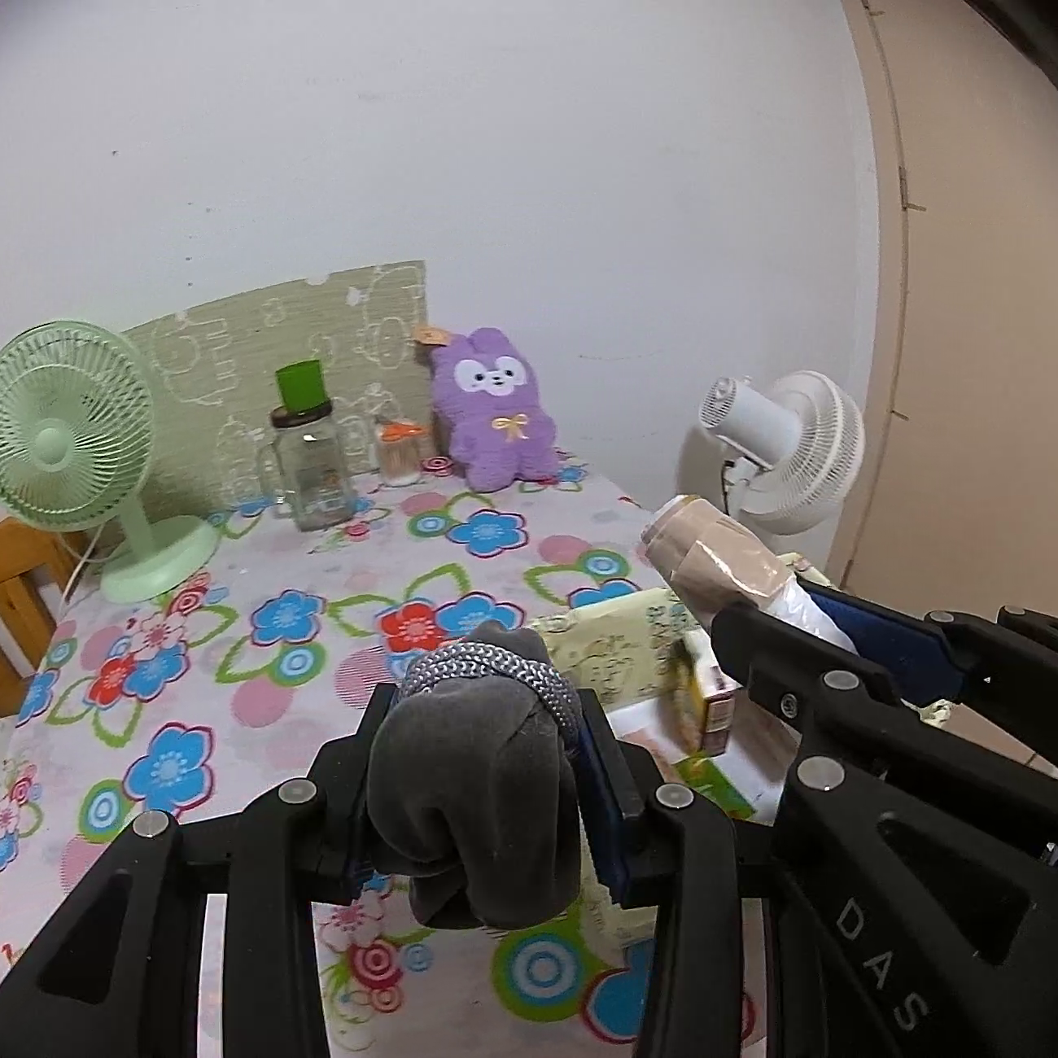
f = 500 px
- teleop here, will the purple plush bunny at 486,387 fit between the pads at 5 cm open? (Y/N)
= N
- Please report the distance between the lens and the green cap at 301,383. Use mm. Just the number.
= 477
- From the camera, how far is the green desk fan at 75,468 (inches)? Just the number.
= 13.5
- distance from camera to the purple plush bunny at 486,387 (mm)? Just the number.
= 579
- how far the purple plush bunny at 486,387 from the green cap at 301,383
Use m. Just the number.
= 0.221
